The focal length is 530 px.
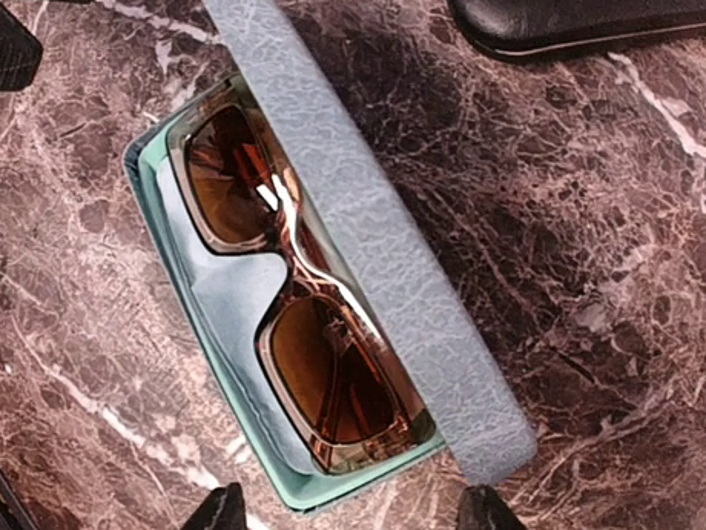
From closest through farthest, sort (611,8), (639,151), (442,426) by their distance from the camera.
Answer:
(442,426)
(611,8)
(639,151)

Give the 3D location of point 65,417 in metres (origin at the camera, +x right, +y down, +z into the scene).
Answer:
(-0.129, 0.069, 0.206)

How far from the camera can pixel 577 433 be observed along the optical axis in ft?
0.57

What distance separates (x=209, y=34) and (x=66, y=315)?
0.473ft

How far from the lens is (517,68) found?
19.7 centimetres

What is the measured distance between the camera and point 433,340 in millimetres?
106

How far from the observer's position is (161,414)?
0.652 ft

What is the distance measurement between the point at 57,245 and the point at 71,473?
4.15 inches

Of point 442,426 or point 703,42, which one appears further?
point 703,42

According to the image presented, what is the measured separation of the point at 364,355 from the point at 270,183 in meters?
0.07

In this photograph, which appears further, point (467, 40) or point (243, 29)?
point (467, 40)

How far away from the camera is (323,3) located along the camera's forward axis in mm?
215

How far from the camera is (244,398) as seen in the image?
18.2cm

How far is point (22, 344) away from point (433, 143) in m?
0.21

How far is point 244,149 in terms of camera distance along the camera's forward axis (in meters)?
0.18

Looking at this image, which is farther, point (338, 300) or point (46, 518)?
point (46, 518)

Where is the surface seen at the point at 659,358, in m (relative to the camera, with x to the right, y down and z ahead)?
(0.114, 0.036, 0.172)

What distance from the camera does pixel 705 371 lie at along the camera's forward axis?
168 mm

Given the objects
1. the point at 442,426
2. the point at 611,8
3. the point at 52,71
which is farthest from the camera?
the point at 52,71

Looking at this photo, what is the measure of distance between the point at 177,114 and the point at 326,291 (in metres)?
0.10

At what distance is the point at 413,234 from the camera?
4.30 inches

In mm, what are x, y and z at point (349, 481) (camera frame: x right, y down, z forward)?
(-1, 73, 168)
